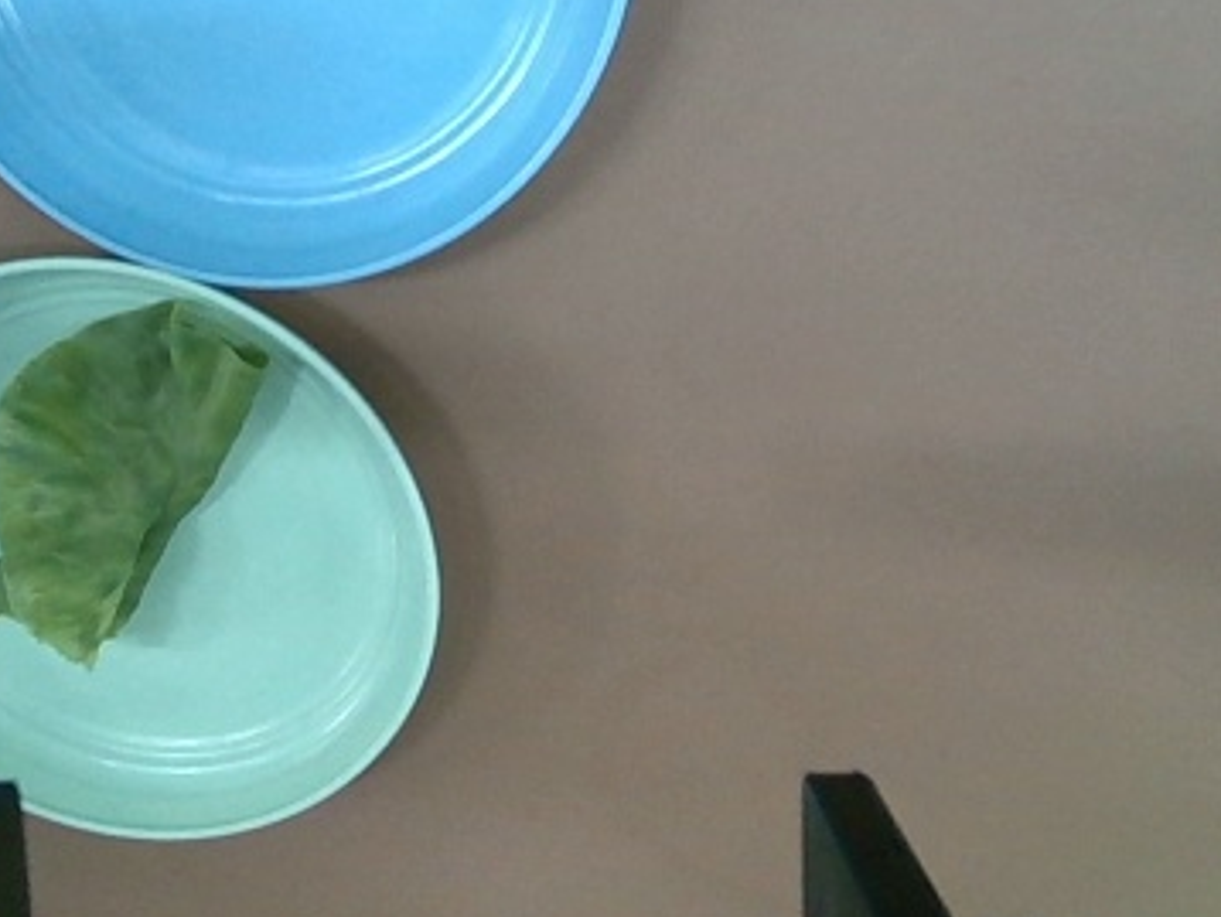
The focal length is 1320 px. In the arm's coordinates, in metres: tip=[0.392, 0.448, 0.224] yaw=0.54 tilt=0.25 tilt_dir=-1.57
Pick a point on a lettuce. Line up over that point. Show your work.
Lettuce: pixel (104, 465)
Going straight down, the gripper lands at: (561, 269)
Error right in the image: about -0.132 m
Error up in the image: about -0.056 m
Image right, in the arm's axes = (cos(yaw), sin(yaw)) = (cos(0.54), sin(0.54)) = (0.858, 0.514)
Image up, in the arm's axes = (-sin(yaw), cos(yaw)) = (-0.514, 0.858)
Move = error right * image right + error up * image up = -0.132 * (0.858, 0.514) + (-0.056) * (-0.514, 0.858) = (-0.084, -0.116) m
Target = tip + move = (0.392, 0.448) + (-0.084, -0.116) = (0.308, 0.332) m
Distance to move = sqrt((-0.084)^2 + (-0.116)^2) = 0.143 m
Lined up before moving (within 0.02 m)? 0.143 >= 0.02, so no
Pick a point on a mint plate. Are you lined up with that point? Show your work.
Mint plate: pixel (305, 649)
Going straight down, the gripper lands at: (561, 269)
Error right in the image: about -0.079 m
Error up in the image: about -0.123 m
Image right, in the arm's axes = (cos(yaw), sin(yaw)) = (cos(0.54), sin(0.54)) = (0.858, 0.514)
Image up, in the arm's axes = (-sin(yaw), cos(yaw)) = (-0.514, 0.858)
Move = error right * image right + error up * image up = -0.079 * (0.858, 0.514) + (-0.123) * (-0.514, 0.858) = (-0.005, -0.146) m
Target = tip + move = (0.392, 0.448) + (-0.005, -0.146) = (0.387, 0.302) m
Distance to move = sqrt((-0.005)^2 + (-0.146)^2) = 0.146 m
Lined up (within 0.02 m)? 0.146 >= 0.02, so no
